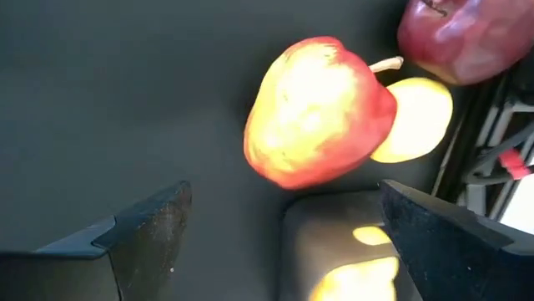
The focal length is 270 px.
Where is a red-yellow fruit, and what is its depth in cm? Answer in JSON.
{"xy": [321, 113], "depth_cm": 13.9}
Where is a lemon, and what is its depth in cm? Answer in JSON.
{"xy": [417, 117], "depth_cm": 18.7}
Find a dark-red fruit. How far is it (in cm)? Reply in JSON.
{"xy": [467, 33], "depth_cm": 16.6}
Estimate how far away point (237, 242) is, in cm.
25.8
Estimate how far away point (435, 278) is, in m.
0.078
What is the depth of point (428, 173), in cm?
27.0
